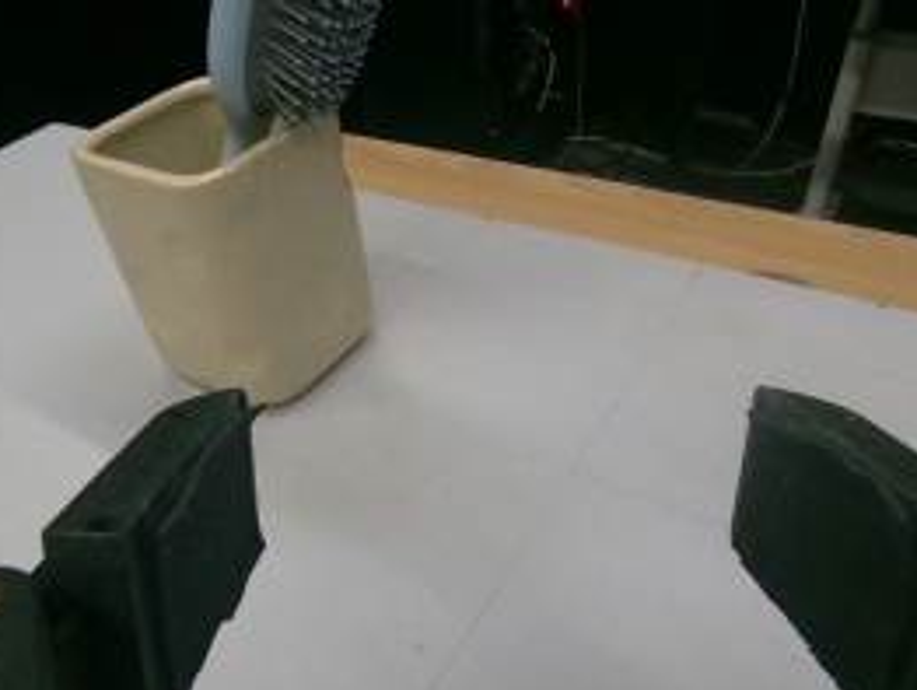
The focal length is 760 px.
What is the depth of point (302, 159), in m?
0.274
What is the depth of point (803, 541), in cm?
8.6
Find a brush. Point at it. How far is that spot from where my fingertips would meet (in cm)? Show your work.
Where the fingertips would meet: pixel (496, 464), depth ~ 11.2 cm
Brush: pixel (285, 43), depth ~ 24.5 cm
Ahead = object depth - fingertip depth = 24.5 - 11.2 = 13.3 cm
Right of the fingertips ~ -5.8 cm
Down from the fingertips ~ -12.8 cm
Total distance = sqrt(ahead**2 + right**2 + down**2) = sqrt(13.3**2 + (-5.8)**2 + (-12.8)**2) = 19.3 cm
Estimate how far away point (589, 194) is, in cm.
46.9
